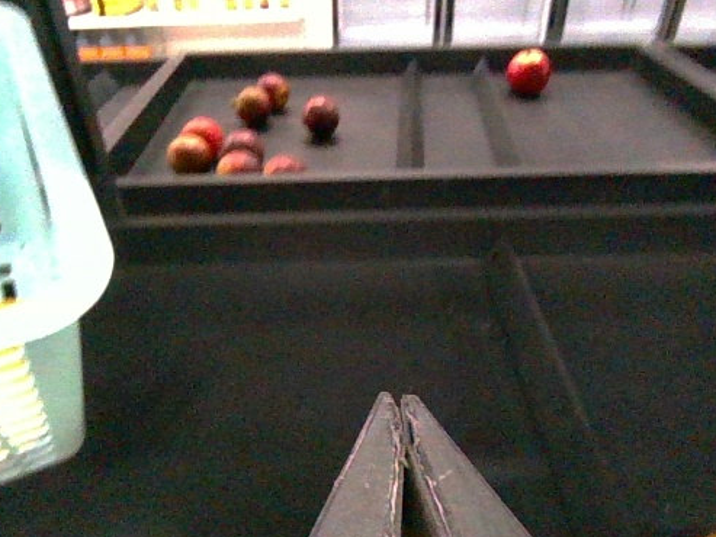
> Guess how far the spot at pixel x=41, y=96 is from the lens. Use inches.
About 12.8 inches.
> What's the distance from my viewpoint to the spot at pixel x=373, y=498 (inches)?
About 2.9 inches.
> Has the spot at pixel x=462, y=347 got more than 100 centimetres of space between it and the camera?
No.
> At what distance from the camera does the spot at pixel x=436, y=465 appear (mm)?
About 79 millimetres.
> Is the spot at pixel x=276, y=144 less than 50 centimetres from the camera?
No.
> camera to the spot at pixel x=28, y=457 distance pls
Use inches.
About 13.5 inches.
